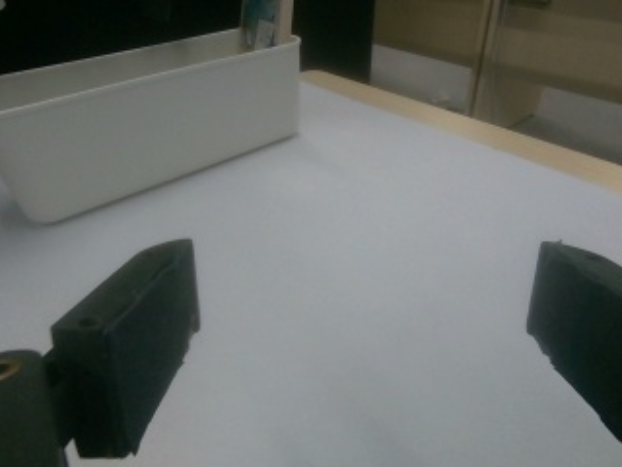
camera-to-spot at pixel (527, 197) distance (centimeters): 34.1
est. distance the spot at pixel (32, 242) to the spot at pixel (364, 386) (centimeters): 27.2
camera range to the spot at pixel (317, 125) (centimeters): 47.1
